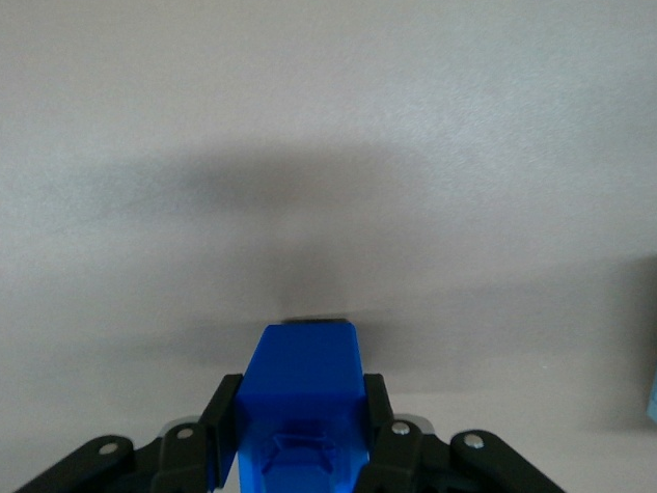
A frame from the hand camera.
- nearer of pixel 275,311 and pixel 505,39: pixel 505,39
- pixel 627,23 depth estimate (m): 0.170
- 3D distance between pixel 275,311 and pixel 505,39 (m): 0.168
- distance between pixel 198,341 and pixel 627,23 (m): 0.252
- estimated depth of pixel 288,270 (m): 0.204
